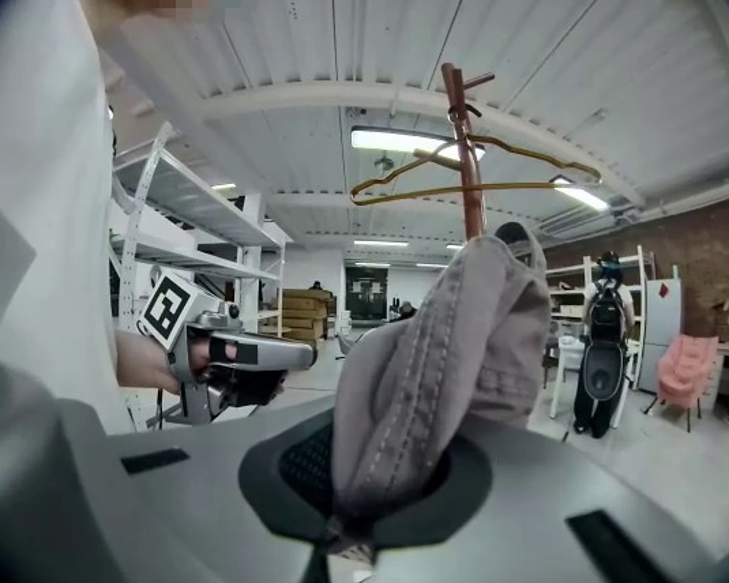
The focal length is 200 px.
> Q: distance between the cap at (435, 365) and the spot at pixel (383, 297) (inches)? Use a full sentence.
The segment joining the cap at (435, 365) and the spot at pixel (383, 297) has a length of 200.2 inches.
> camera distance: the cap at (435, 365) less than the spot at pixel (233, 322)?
yes
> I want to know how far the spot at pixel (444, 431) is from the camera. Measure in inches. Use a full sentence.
Measured from the camera, the spot at pixel (444, 431) is 2.5 inches away.
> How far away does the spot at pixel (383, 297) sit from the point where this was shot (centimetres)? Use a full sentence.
Seen from the camera, the spot at pixel (383, 297) lies at a depth of 513.3 centimetres.
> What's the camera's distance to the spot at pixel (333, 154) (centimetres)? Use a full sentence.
From the viewpoint of this photo, the spot at pixel (333, 154) is 221.1 centimetres away.
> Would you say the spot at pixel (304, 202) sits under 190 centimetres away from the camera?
no
